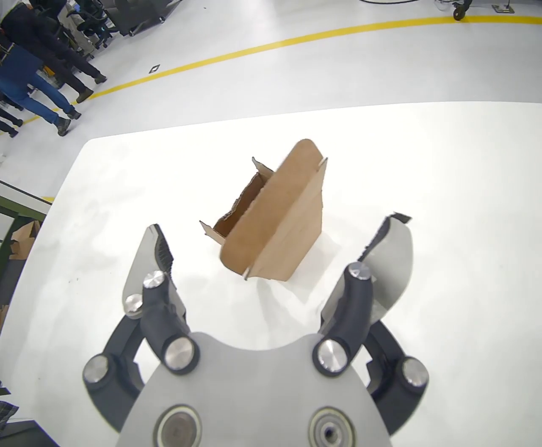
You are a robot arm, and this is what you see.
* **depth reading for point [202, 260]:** 30 cm
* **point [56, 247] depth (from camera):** 40 cm
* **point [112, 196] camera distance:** 41 cm
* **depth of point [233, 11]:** 179 cm
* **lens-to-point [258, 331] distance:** 24 cm
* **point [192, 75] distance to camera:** 153 cm
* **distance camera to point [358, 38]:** 124 cm
